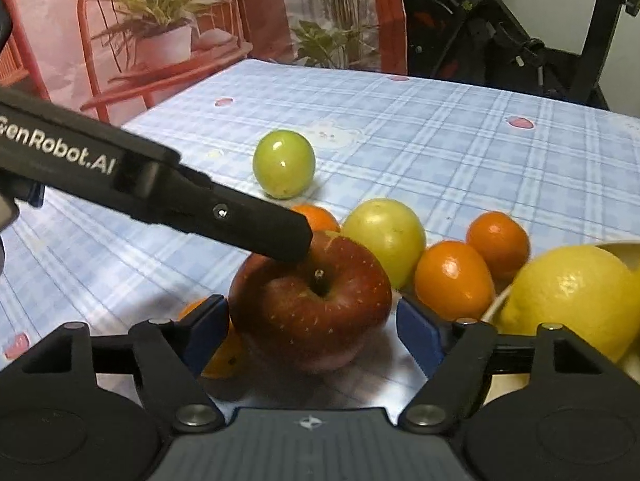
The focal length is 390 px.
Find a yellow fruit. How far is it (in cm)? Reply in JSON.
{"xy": [585, 289], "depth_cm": 11.1}
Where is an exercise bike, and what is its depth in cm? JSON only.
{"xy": [463, 33], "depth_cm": 100.3}
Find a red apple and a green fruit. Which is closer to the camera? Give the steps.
Red apple: at (308, 315), depth ≈ 12.6 cm
Green fruit: at (285, 159), depth ≈ 25.8 cm
Depths: 12.6 < 25.8
Closer to the camera: red apple
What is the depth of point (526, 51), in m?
0.693
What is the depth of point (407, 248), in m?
0.182
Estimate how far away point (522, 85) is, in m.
0.900
